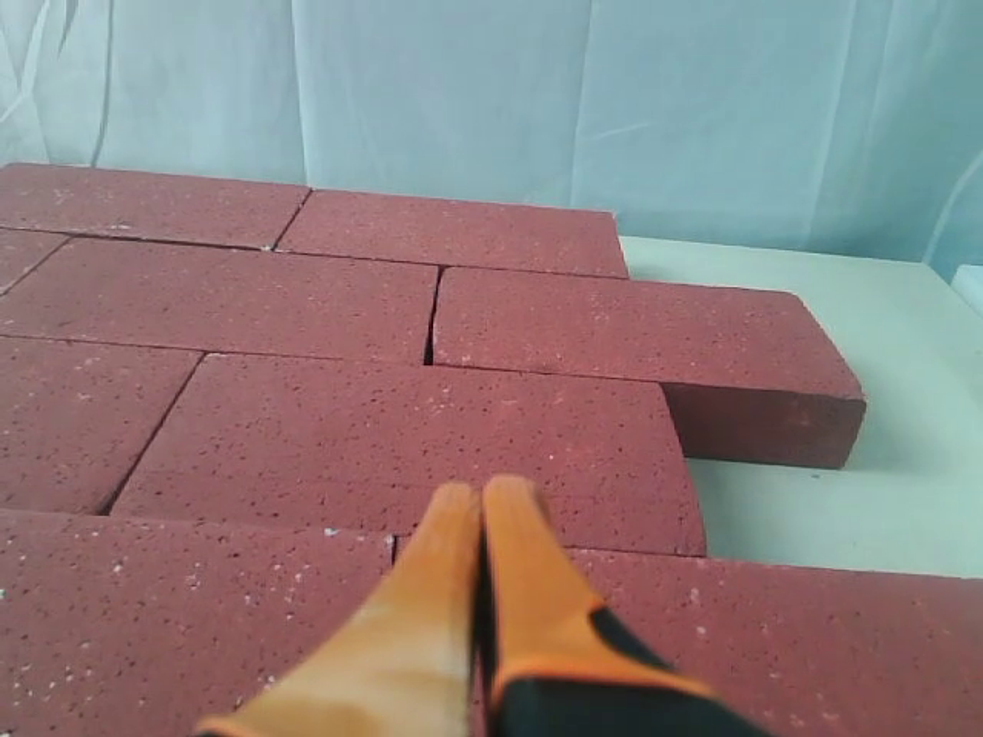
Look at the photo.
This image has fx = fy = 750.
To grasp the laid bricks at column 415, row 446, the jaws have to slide left.
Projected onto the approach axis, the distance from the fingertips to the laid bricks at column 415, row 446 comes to 201 millimeters.
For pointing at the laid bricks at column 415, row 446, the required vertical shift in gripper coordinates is down.
